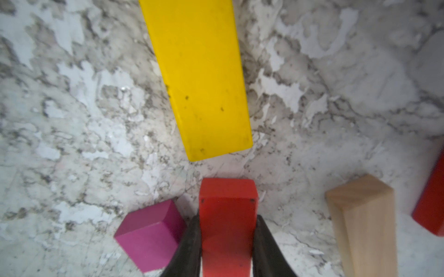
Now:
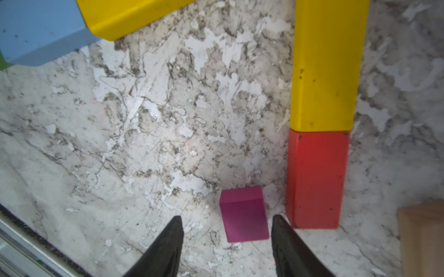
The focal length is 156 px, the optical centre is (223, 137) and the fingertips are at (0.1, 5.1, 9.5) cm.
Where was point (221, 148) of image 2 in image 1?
[107, 165]
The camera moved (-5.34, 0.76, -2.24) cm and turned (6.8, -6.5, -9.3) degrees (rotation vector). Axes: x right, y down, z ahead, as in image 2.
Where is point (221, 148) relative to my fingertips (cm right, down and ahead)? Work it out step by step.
Match in image 1: (107, 165)
Lens distortion: small
Corrected for the turn = (107, 165) rotated by (-6.8, 6.5, 9.3) degrees = (126, 165)
Shift in x = 126 - 221 = -95 px
Pixels from centre = 126 - 223 = -97 px
Depth = (focal length * move right - pixels from centre * move ahead) / shift = (156 * (-5.34) - (-97) * (-2.24)) / (-95) = (-833.04 - 217.28) / (-95) = -1050.32 / (-95) = 11.1 cm
Right of the camera = (x - centre x) * depth / focal length = (221 - 223) * 11.1 / 156 = -0.1 cm
Down from the camera = (y - centre y) * depth / focal length = (148 - 137) * 11.1 / 156 = 0.8 cm
From the fingertips = (right, down, depth) - fingertips = (-0.1, 0.8, 11.1) - (0.1, 5.1, 9.5) = (-0.2, -4.3, 1.6) cm
Would closing now pinch that exact spot? no
